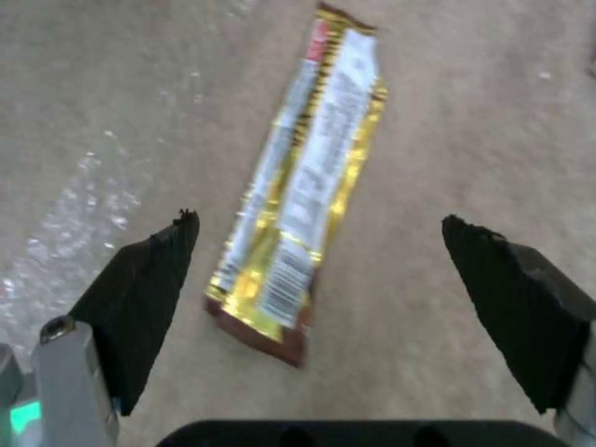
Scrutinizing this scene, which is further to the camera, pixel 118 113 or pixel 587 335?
pixel 118 113

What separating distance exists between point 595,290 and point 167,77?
353 mm

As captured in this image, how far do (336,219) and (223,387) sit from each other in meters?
0.12

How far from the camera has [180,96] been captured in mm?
224

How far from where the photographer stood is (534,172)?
0.25 meters

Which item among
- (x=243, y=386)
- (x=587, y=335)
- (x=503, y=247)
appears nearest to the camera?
(x=587, y=335)

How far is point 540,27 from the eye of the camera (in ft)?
0.88

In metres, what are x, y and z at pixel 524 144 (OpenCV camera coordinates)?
(0.188, -0.049, 0.249)

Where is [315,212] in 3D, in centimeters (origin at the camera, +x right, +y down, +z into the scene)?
(1.1, -0.5, 20.9)

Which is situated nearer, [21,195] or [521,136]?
[21,195]

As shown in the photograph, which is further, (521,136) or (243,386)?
(521,136)

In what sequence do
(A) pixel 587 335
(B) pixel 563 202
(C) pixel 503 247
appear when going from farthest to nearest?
(B) pixel 563 202 > (C) pixel 503 247 > (A) pixel 587 335

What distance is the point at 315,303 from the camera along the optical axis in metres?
0.21

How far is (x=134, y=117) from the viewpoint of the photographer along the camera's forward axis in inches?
8.63

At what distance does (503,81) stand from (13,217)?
38.0 cm

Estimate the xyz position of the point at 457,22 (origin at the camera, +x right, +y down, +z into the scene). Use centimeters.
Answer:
(13.7, -13.0, 25.9)

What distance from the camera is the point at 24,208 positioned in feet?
0.67

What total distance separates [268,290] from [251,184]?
0.188 feet

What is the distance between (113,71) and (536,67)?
34.6 centimetres

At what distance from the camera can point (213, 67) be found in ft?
0.75

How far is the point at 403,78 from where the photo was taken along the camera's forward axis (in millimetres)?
245

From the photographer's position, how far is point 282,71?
0.768 feet

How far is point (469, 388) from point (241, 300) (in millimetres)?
167
